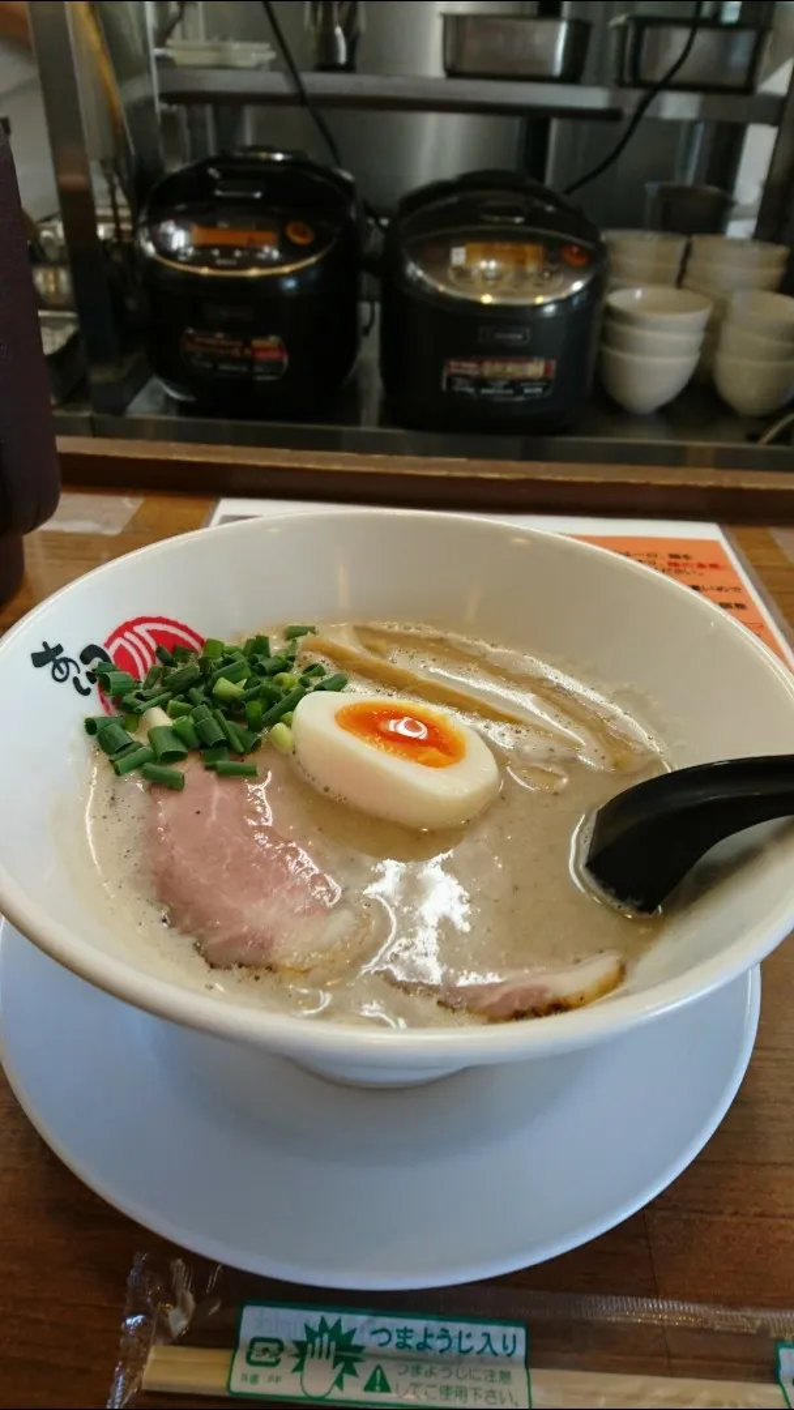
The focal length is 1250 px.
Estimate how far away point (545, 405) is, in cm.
150.0
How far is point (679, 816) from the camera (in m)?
0.78
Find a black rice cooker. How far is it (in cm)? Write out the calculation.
Location: (491, 304)
Edge pixels: (486, 426), (496, 172)
Size in pixels = √((496 - 486)² + (426 - 172)²) = 254 px
True size ≈ 30.0 cm
Distance from the camera = focal length · true size / size in pixels = 1250 · 30.0 / 254 = 147.6 cm
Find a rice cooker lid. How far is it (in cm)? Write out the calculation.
Location: (246, 216)
Edge pixels: (139, 230), (350, 208)
Size in pixels = √((350 - 139)² + (230 - 208)²) = 212 px
True size ≈ 25.1 cm
Distance from the camera = focal length · true size / size in pixels = 1250 · 25.1 / 212 = 148.0 cm
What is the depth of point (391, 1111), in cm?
75.7
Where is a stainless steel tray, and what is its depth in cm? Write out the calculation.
Location: (705, 59)
Edge pixels: (615, 48), (760, 59)
Size in pixels = √((760 - 615)² + (59 - 48)²) = 145 px
True size ≈ 18.5 cm
Distance from the camera = focal length · true size / size in pixels = 1250 · 18.5 / 145 = 159.5 cm
